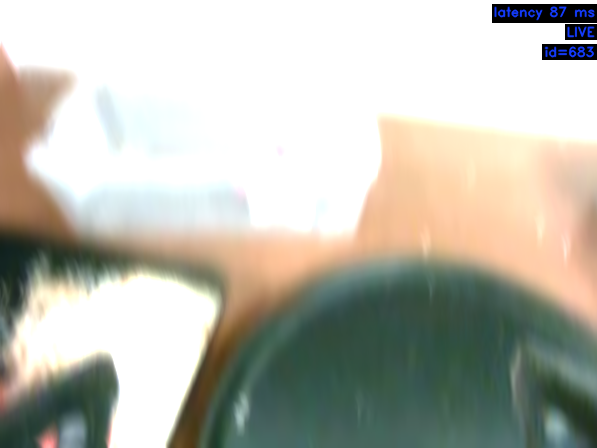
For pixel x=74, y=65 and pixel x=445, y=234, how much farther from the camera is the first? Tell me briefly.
Estimated 8.7 in.
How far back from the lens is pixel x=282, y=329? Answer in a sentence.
It's roughly 13.9 in from the lens.
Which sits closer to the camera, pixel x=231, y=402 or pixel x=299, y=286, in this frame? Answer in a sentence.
I'd say pixel x=231, y=402.
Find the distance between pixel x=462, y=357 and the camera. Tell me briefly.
13.4 in or so.
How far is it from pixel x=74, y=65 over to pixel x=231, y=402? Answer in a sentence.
They're about 24.1 in apart.
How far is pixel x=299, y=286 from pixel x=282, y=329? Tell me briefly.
About 1.9 in, straight-line.
